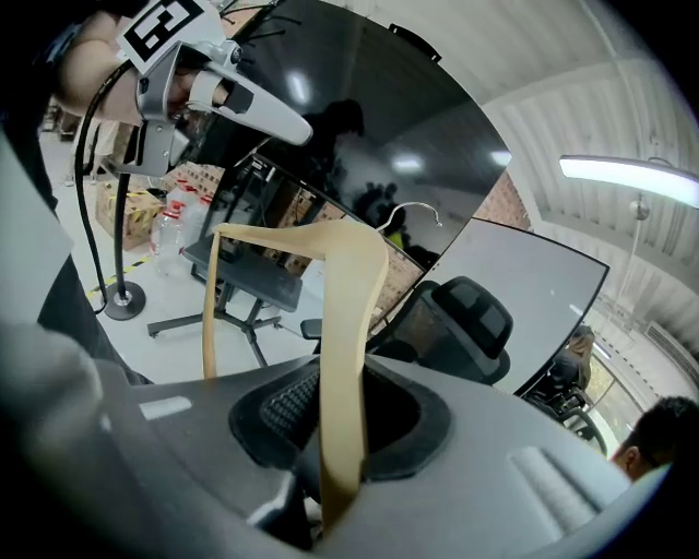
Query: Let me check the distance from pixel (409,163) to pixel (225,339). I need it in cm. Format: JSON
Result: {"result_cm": 115.6}
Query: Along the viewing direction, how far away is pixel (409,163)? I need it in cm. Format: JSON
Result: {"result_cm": 44.6}
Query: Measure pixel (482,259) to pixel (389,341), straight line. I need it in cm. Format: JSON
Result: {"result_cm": 85.6}
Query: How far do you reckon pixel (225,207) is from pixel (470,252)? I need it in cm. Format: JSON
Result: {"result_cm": 161.1}
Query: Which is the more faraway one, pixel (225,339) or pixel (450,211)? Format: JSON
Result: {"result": "pixel (225,339)"}
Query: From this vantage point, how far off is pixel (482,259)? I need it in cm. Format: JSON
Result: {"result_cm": 91.3}
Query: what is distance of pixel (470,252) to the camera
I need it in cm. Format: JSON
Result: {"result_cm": 103.0}
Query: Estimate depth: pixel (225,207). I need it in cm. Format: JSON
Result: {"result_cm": 75.6}
